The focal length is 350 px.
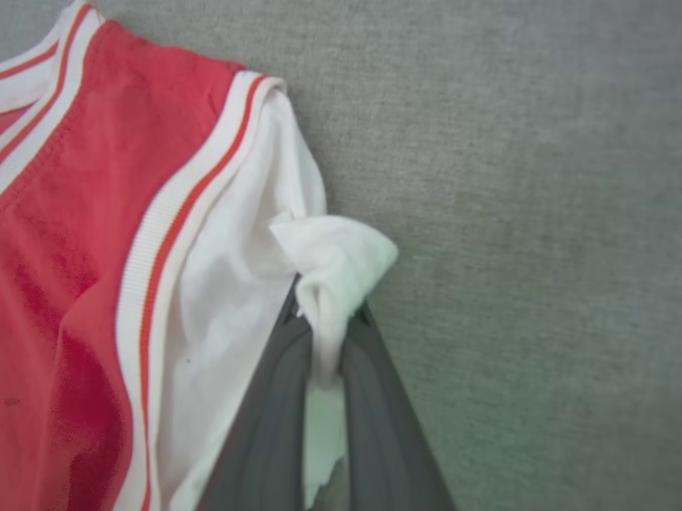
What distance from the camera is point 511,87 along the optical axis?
10.4 cm

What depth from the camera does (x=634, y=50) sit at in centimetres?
10.0

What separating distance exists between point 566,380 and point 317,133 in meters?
0.104

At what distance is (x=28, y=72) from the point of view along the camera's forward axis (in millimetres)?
136

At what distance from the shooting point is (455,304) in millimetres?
105

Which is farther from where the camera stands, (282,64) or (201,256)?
(282,64)

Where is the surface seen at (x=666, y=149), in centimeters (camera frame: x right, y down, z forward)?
(9.1, -2.9, 9.7)

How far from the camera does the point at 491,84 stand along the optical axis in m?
0.105

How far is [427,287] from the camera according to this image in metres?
0.106

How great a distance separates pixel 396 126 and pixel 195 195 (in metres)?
0.065

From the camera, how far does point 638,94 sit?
0.099 meters

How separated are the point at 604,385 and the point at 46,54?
235mm

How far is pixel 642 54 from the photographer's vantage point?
0.099 metres

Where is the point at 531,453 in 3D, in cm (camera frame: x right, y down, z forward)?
(5.4, 5.6, 10.0)

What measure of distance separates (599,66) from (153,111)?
0.462 ft

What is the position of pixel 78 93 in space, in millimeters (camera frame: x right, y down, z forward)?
(-99, -61, 121)

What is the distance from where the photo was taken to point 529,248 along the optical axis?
0.101 m

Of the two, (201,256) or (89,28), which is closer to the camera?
(201,256)

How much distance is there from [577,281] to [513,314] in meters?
0.019

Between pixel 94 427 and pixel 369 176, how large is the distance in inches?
4.61
